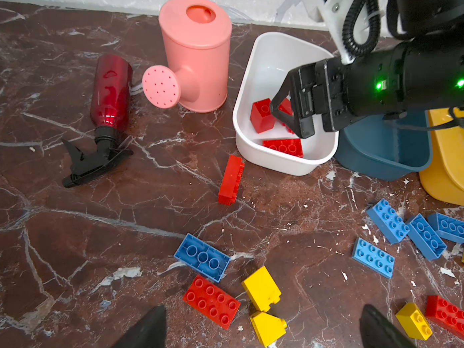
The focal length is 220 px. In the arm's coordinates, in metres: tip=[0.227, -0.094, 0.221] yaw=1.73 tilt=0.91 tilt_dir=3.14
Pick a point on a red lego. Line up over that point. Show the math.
Red lego: at (205, 297)
Where the gripper would land: (227, 308)
Error right in the image: about -0.027 m
Error up in the image: about 0.012 m
Image right, in the arm's axes = (cos(yaw), sin(yaw)) = (cos(1.73), sin(1.73)) = (-0.159, 0.987)
Image up, in the arm's axes = (-sin(yaw), cos(yaw)) = (-0.987, -0.159)
Move = error right * image right + error up * image up = -0.027 * (-0.159, 0.987) + 0.012 * (-0.987, -0.159) = (-0.008, -0.029) m
New position = tip + move = (0.227, -0.094) + (-0.008, -0.029) = (0.219, -0.123) m
Distance to move = sqrt((-0.008)^2 + (-0.029)^2) = 0.030 m
Already lined up (within 0.02 m)? 0.030 >= 0.02, so no
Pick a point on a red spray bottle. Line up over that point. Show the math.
Red spray bottle: at (114, 71)
Where the gripper would land: (227, 308)
Error right in the image: about -0.185 m
Error up in the image: about 0.298 m
Image right, in the arm's axes = (cos(yaw), sin(yaw)) = (cos(1.73), sin(1.73)) = (-0.159, 0.987)
Image up, in the arm's axes = (-sin(yaw), cos(yaw)) = (-0.987, -0.159)
Move = error right * image right + error up * image up = -0.185 * (-0.159, 0.987) + 0.298 * (-0.987, -0.159) = (-0.265, -0.230) m
New position = tip + move = (0.227, -0.094) + (-0.265, -0.230) = (-0.038, -0.324) m
Distance to move = sqrt((-0.265)^2 + (-0.230)^2) = 0.351 m
Already lined up (within 0.02 m)? 0.351 >= 0.02, so no
